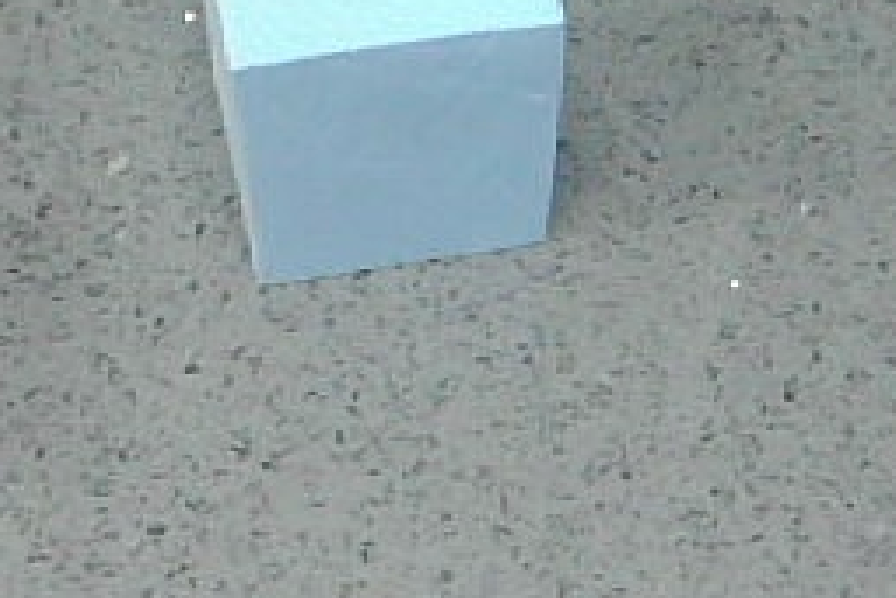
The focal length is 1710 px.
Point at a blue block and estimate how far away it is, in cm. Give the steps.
Pixel: (376, 43)
Edges: (214, 64), (560, 12)
Span in the image = √((560 - 214)² + (64 - 12)²) = 350 px
Physical span ≈ 6.1 cm
Depth = focal length · physical span / span in the image = 1710 · 6.1 / 350 = 29.8 cm
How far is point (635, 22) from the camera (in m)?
0.39
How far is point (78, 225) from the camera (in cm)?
34.5
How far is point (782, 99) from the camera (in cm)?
37.6
